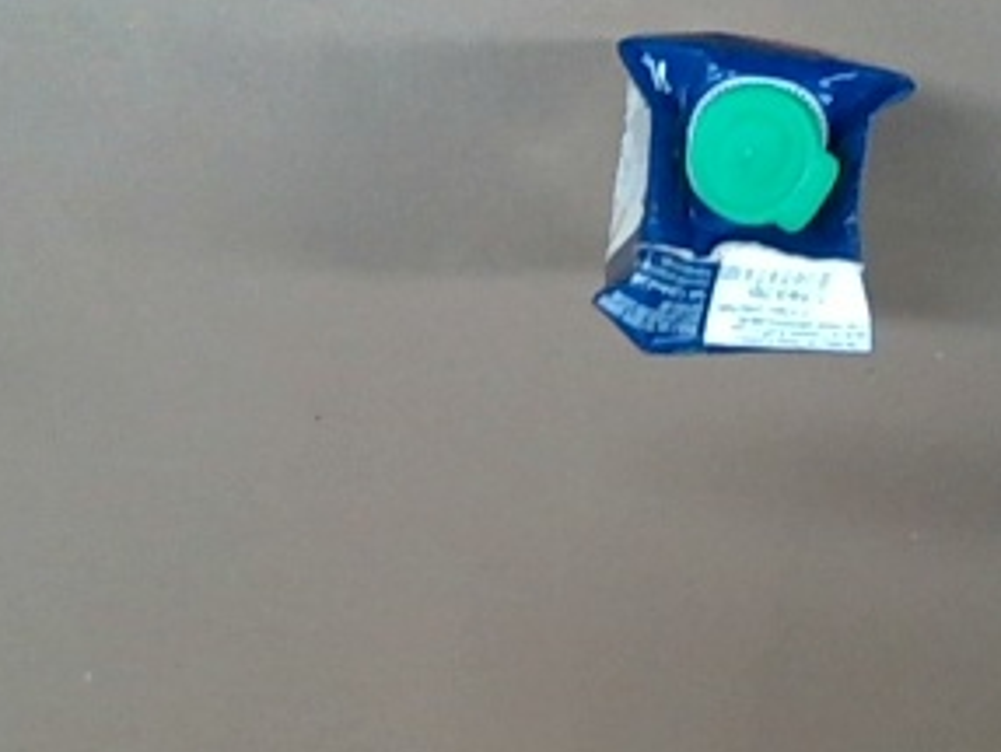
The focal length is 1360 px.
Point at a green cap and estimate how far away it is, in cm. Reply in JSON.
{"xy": [761, 169], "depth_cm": 30.4}
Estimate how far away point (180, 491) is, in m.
0.54
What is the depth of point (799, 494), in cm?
53.3
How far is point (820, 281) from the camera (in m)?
0.31
